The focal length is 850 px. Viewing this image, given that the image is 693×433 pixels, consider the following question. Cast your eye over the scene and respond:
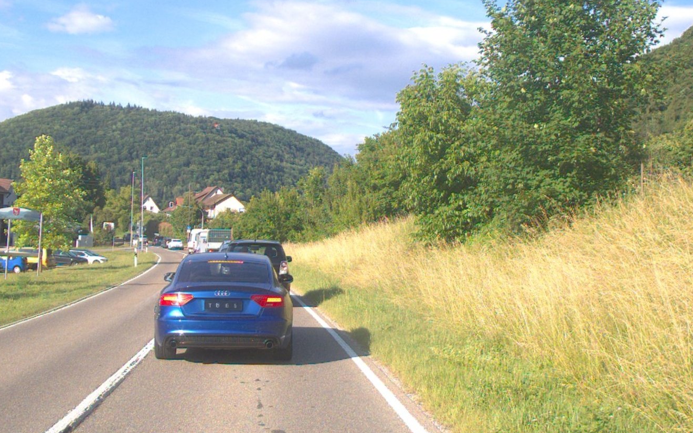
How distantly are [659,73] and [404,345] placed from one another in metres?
12.4

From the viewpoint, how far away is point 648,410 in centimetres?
681

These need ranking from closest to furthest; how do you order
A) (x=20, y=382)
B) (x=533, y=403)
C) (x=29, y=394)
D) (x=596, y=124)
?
(x=533, y=403) → (x=29, y=394) → (x=20, y=382) → (x=596, y=124)

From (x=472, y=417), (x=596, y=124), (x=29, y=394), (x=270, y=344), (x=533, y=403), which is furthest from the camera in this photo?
(x=596, y=124)

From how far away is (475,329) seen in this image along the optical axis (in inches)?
532

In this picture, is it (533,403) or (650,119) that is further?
(650,119)

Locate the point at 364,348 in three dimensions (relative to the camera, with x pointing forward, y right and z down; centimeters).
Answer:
(1292, 28, 192)

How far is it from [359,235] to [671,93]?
22.7 m

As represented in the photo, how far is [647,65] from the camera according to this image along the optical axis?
21234mm

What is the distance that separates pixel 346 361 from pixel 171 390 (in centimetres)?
300

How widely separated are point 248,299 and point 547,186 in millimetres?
11531

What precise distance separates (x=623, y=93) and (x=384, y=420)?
51.2 feet

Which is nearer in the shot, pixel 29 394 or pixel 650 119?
pixel 29 394

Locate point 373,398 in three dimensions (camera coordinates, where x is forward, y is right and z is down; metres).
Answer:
(8.59, 0.28, 1.76)

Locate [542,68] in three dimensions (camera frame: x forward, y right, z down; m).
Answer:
(20.02, 4.55, -3.27)

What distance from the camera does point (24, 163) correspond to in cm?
5099

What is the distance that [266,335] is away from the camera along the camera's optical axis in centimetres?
1023

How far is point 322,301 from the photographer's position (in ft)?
72.2

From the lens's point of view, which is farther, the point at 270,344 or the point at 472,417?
the point at 270,344

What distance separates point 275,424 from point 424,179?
21.6m

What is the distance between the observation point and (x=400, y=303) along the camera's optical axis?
57.2 ft

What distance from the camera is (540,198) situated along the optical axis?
20990 millimetres

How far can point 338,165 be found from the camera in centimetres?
5802
